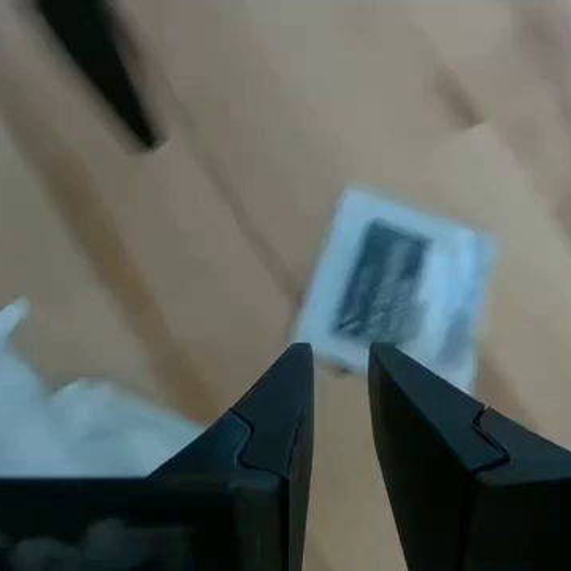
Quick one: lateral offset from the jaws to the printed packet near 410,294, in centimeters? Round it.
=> That's 2cm right.
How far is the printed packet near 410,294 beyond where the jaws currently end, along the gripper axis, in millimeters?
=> 50mm more.
